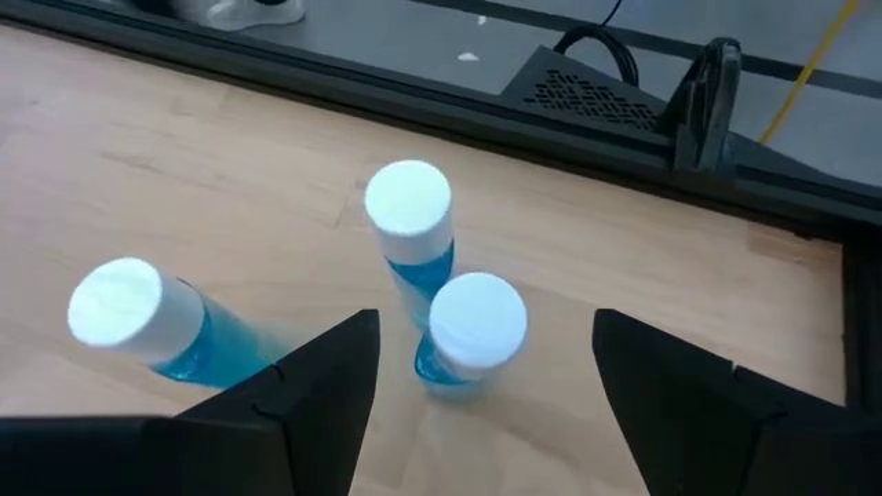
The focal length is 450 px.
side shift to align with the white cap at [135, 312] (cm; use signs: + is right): -8.2
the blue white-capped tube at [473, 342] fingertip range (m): 0.012
